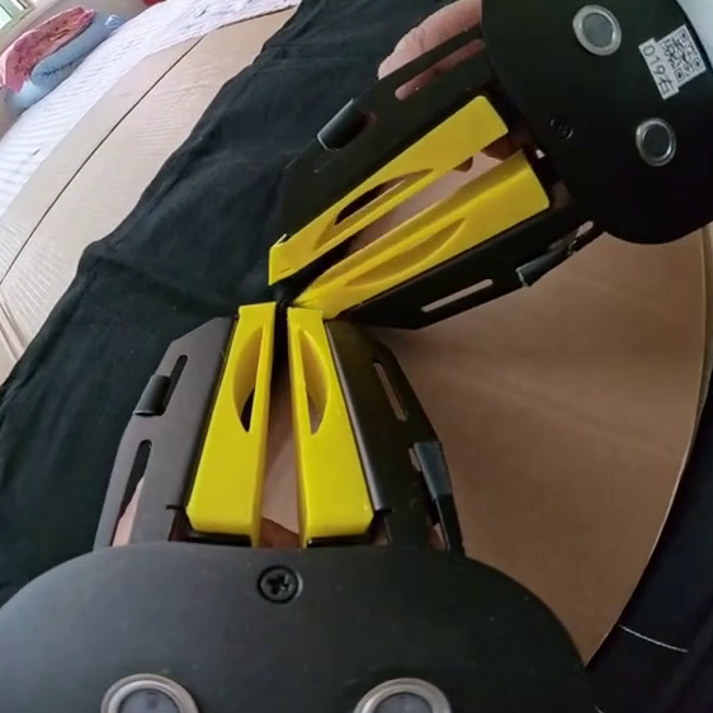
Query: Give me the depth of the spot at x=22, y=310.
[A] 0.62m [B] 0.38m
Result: B
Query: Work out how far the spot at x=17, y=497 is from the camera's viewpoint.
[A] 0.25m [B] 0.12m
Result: A
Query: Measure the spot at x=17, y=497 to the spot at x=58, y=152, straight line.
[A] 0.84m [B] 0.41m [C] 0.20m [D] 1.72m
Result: A
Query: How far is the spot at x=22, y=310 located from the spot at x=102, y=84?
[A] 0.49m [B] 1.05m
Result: B
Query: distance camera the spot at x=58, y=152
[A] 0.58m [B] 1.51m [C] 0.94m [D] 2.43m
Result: A
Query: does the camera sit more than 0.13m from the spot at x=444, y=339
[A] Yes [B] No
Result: A
